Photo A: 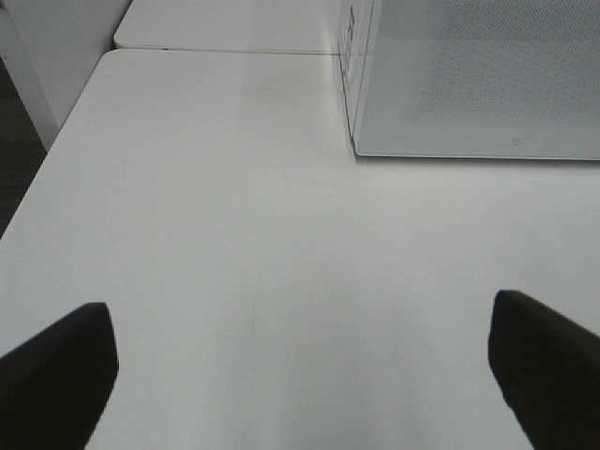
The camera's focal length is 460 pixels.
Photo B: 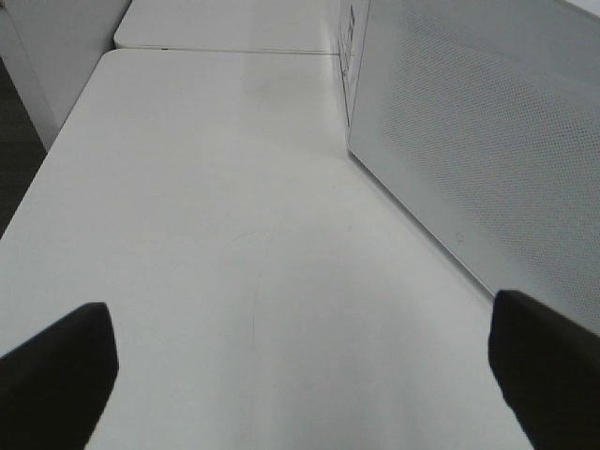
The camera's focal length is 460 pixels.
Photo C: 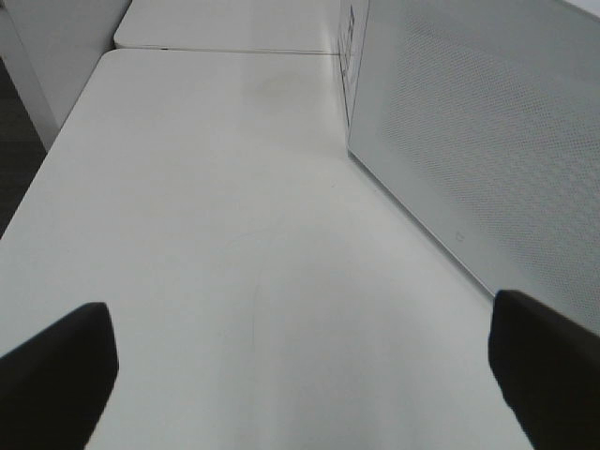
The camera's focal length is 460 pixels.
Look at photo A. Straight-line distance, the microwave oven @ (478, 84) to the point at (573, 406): 42.3 cm.
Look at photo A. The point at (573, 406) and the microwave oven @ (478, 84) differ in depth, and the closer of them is the point at (573, 406).
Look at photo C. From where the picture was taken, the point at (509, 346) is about 11.1 cm away.
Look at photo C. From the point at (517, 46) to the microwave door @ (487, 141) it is 7.3 cm.
